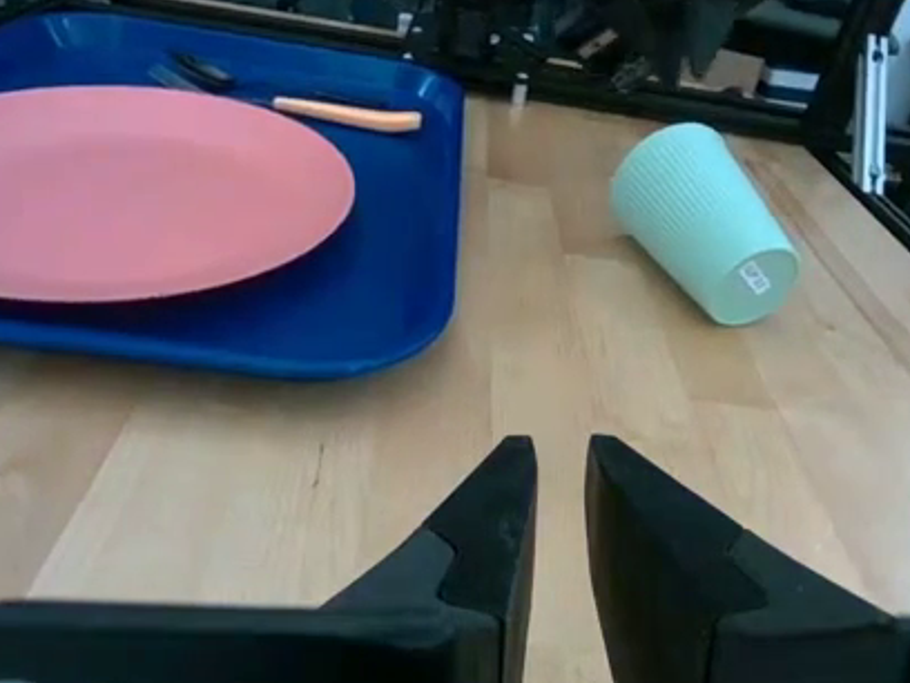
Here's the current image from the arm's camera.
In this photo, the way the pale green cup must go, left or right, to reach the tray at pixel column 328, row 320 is left.
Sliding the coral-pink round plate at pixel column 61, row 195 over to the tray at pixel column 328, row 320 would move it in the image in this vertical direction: down.
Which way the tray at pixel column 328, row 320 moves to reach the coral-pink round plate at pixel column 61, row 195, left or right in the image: left.
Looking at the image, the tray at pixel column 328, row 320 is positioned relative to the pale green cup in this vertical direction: down.
